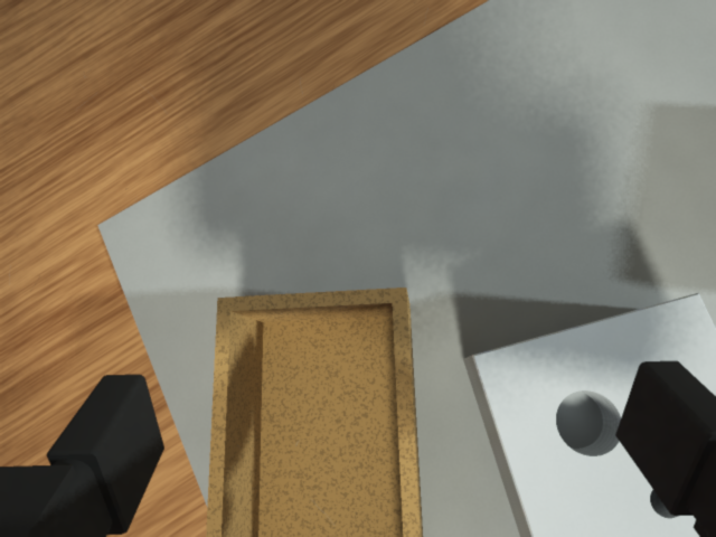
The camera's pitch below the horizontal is 74°.
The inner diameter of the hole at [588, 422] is 18mm.
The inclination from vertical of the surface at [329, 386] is 90°.
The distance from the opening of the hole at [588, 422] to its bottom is 15mm.
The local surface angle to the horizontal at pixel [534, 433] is 0°.
